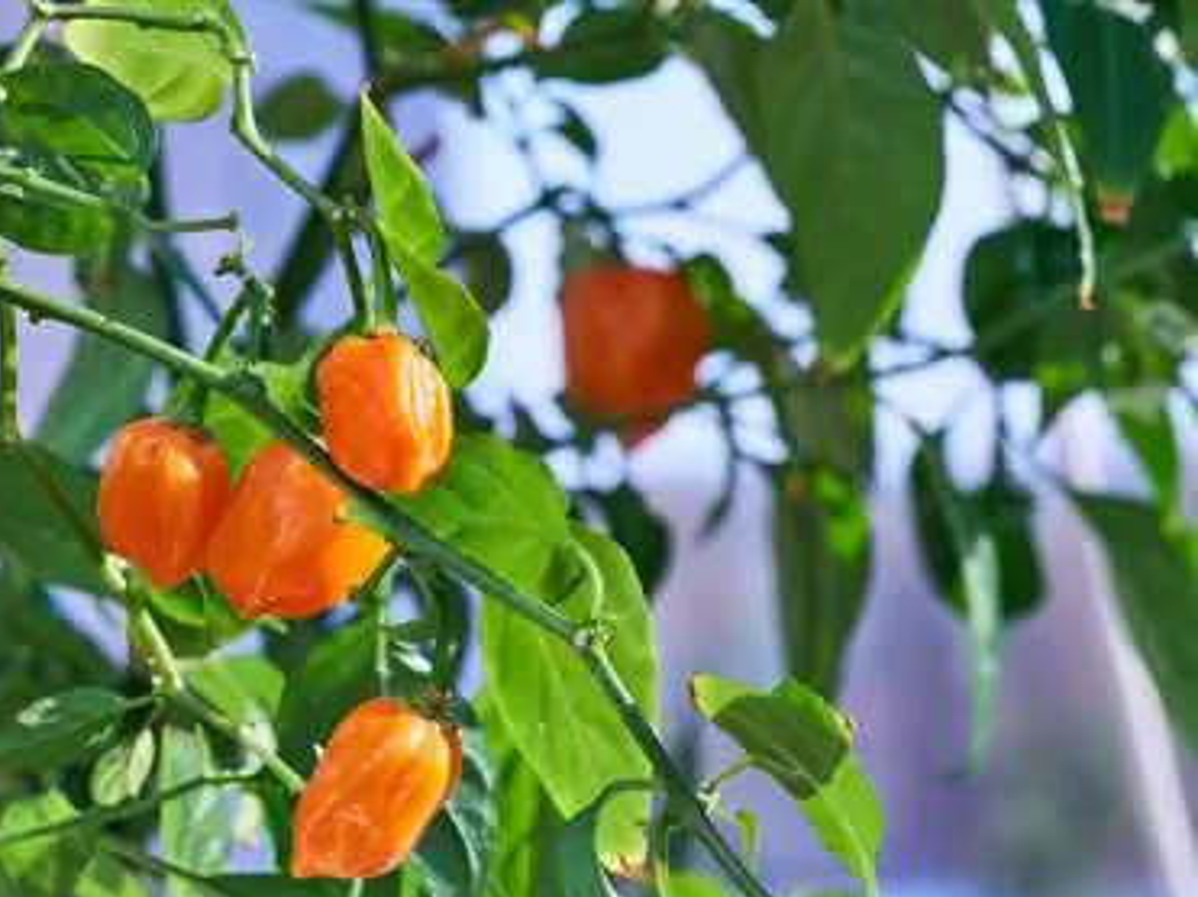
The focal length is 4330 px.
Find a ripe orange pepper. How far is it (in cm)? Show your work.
Position in the image: (289, 540)
Endpoints: (253, 459), (321, 611)
Size in pixels = sqrt((321 - 253)^2 + (611 - 459)^2) = 167 px
Actual size ≈ 3.3 cm
Distance from the camera = focal length * actual size / size in pixels = 4330 * 3.3 / 167 = 85.6 cm
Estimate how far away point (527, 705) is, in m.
0.94
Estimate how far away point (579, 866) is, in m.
0.84
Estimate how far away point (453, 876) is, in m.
0.96
